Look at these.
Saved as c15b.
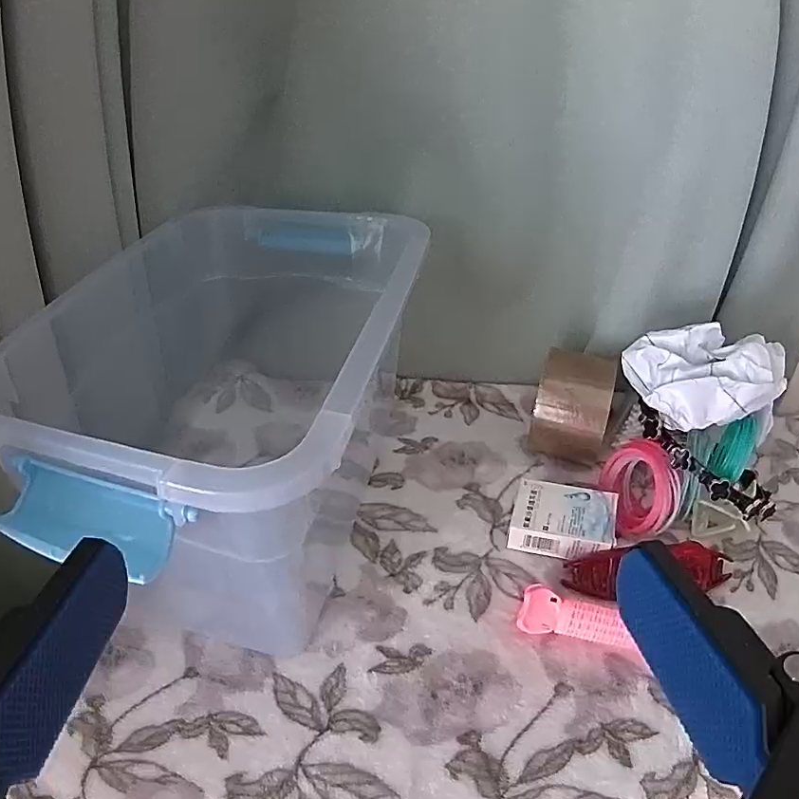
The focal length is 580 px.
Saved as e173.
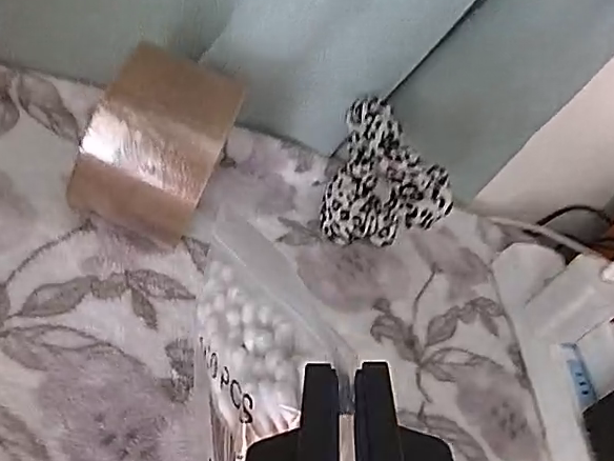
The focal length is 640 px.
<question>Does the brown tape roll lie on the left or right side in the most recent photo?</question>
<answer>left</answer>
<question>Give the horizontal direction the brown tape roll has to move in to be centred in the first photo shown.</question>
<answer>left</answer>
